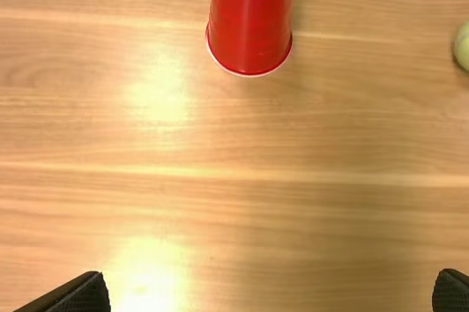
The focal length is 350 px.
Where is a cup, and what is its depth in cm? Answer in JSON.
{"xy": [249, 26], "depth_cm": 30.3}
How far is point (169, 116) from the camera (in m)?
0.35
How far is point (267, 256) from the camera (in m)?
0.33
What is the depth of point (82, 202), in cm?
32.2
